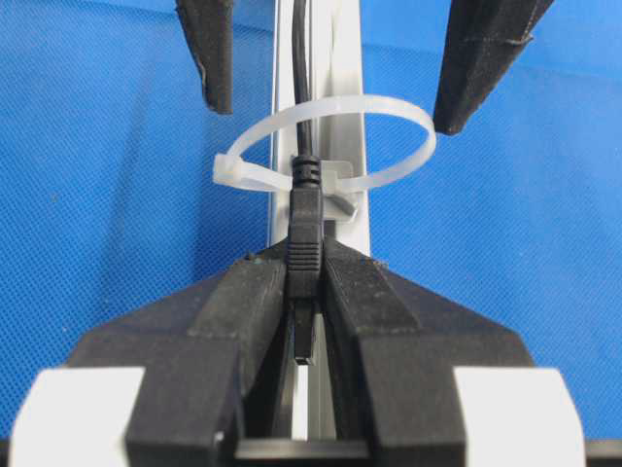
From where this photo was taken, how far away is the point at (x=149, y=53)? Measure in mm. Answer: I'd estimate 238 millimetres.
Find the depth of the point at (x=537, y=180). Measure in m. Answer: About 0.242 metres from the camera.
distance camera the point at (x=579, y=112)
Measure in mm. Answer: Its depth is about 262 millimetres.
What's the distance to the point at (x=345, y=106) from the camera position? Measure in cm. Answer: The camera is 15.9 centimetres from the point at (x=345, y=106).
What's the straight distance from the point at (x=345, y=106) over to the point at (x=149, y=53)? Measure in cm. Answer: approx 11.1 centimetres
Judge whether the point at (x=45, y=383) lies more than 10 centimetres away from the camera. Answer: no
